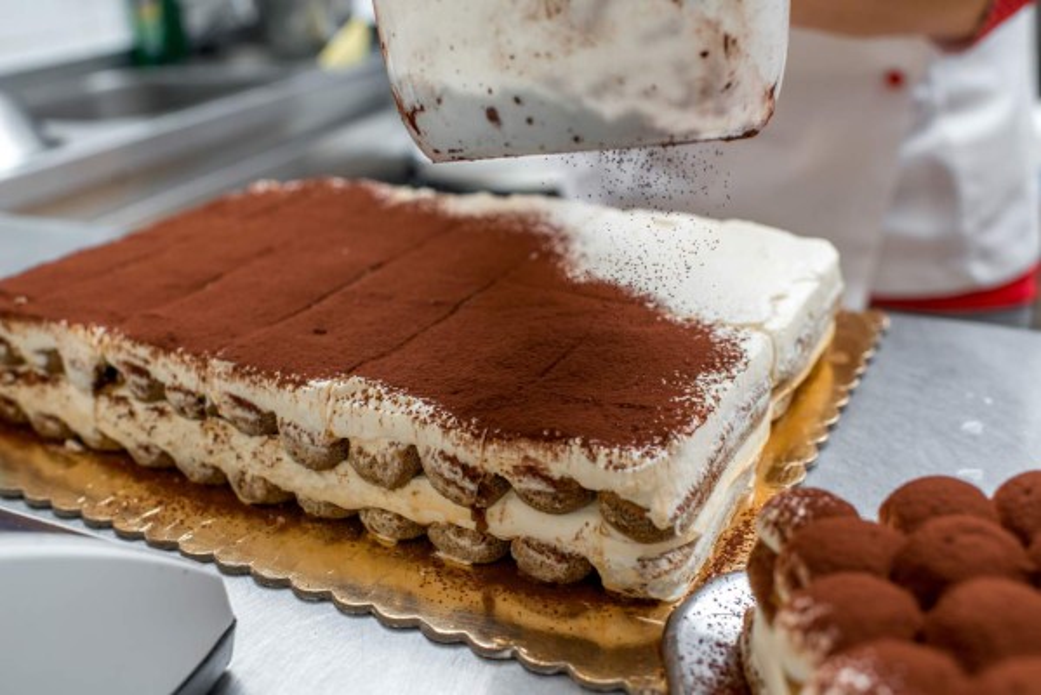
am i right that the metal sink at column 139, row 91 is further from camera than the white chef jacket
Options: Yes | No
Yes
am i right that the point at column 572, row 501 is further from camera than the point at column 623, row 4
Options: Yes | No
Yes
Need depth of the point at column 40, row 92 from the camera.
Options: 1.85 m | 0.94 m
1.85 m
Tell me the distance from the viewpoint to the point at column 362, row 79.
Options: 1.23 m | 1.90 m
1.90 m
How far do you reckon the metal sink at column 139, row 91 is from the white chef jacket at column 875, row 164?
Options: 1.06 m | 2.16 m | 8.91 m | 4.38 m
1.06 m
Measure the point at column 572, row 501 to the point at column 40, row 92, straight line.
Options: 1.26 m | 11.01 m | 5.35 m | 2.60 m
1.26 m
